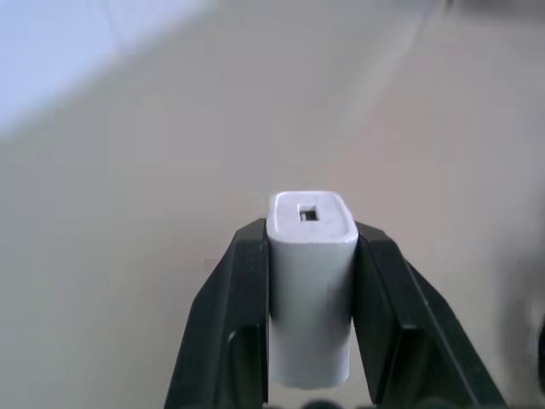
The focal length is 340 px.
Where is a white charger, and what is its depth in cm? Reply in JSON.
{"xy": [310, 282], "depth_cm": 7.8}
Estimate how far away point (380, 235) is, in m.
0.08
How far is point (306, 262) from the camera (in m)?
0.08
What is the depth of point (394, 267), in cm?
6.9
